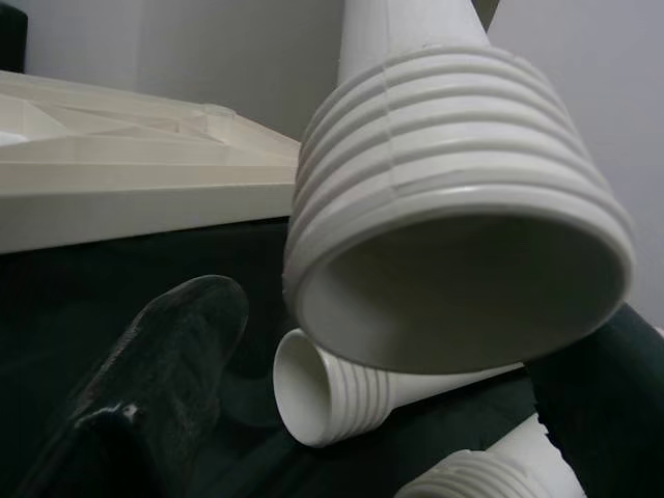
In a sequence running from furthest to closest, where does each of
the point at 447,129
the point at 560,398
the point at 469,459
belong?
the point at 469,459
the point at 560,398
the point at 447,129

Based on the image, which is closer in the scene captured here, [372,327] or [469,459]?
[372,327]

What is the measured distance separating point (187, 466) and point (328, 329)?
0.105ft

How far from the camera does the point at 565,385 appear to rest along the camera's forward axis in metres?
0.070

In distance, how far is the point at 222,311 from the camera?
83mm

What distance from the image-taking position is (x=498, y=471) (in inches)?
5.04

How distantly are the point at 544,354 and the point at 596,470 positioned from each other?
2.1cm

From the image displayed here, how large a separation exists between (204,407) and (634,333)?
0.069 metres

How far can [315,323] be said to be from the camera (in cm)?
5.8

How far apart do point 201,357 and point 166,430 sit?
1.3 cm

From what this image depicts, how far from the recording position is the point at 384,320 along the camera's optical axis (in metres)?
0.068

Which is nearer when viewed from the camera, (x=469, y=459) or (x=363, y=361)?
(x=363, y=361)

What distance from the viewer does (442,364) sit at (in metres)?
0.069

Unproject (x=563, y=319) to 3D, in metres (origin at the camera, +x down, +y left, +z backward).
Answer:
(0.011, -0.035, -0.062)

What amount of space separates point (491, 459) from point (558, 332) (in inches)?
3.56

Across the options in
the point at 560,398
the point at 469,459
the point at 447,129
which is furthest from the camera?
the point at 469,459

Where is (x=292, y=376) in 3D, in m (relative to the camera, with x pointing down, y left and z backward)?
(0.053, 0.016, -0.169)

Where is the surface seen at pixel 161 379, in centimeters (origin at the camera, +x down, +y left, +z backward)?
(2.0, 2.5, -6.2)

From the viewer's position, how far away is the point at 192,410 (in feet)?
0.223

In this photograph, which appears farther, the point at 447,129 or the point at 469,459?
the point at 469,459

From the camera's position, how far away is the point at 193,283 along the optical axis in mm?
91

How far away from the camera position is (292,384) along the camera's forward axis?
0.169 meters
